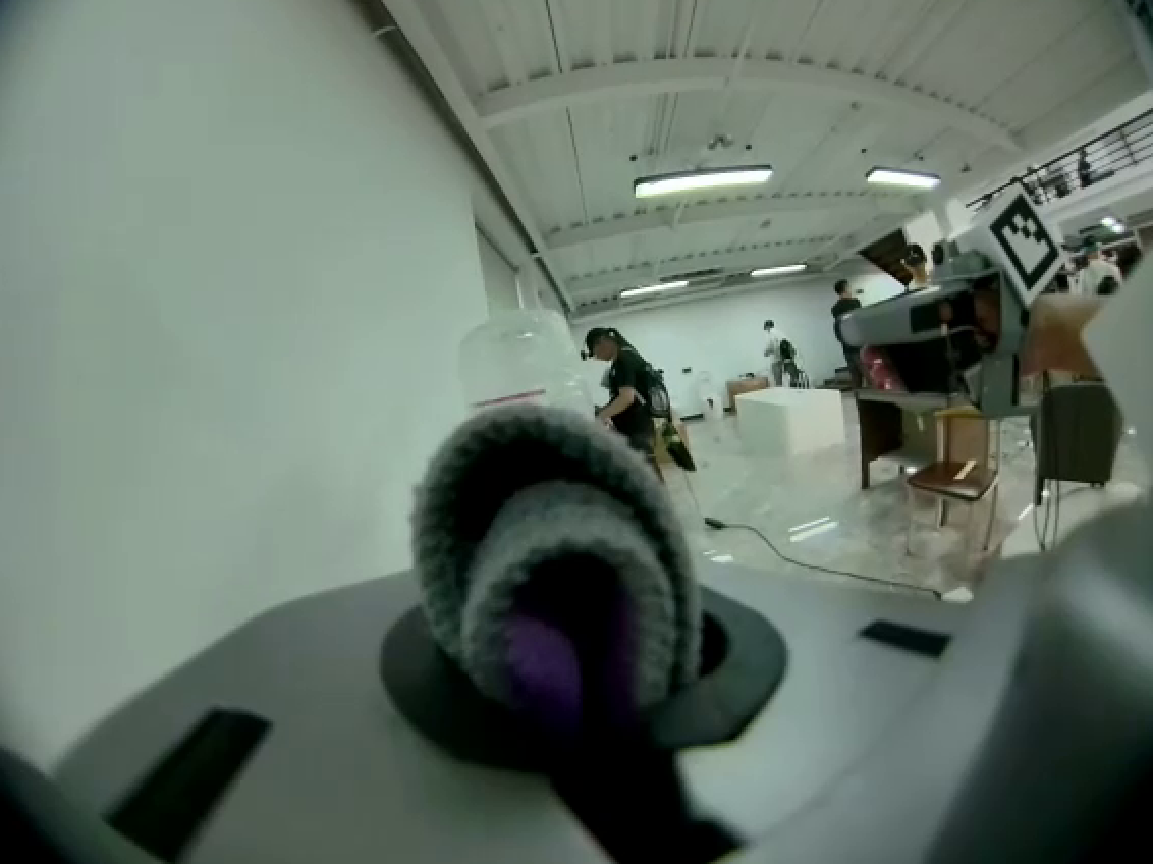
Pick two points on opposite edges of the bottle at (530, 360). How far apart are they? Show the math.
True size ≈ 25.5 cm
Edges: (460, 354), (584, 365)
Size in the image = √((584 - 460)² + (365 - 354)²) = 124 px
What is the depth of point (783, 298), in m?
4.391
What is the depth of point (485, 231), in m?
2.240
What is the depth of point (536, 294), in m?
3.229
